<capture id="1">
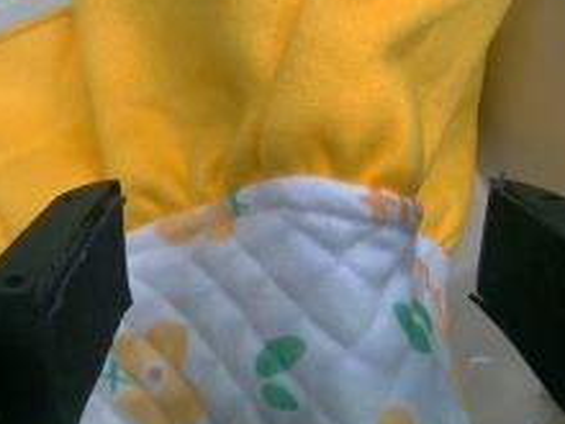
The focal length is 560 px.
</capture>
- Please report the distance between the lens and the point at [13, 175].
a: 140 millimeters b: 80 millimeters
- a
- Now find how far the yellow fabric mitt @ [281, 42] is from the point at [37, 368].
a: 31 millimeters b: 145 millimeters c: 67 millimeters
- c
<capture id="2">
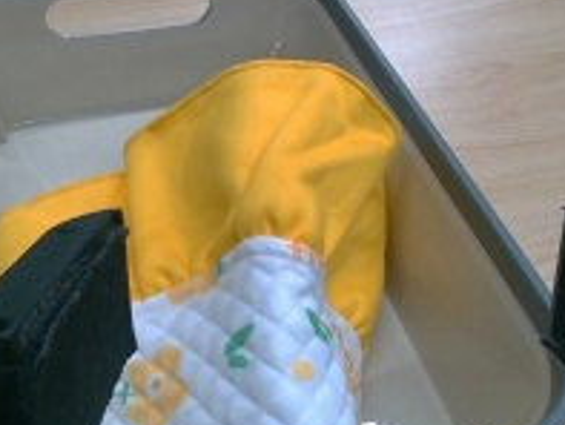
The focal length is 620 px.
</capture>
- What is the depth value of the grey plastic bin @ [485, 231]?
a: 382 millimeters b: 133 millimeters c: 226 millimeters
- c
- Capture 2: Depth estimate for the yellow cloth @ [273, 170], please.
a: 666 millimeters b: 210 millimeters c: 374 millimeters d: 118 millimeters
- b
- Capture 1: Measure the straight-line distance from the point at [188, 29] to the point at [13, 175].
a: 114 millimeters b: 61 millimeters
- b
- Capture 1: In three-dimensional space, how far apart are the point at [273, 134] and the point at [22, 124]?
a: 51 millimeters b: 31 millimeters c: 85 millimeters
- c
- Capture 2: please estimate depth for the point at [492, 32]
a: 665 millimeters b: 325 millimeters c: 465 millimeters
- c
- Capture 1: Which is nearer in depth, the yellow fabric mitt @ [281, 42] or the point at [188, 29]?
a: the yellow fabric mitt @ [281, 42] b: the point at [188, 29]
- a
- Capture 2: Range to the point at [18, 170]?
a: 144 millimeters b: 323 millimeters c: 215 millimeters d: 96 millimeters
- b
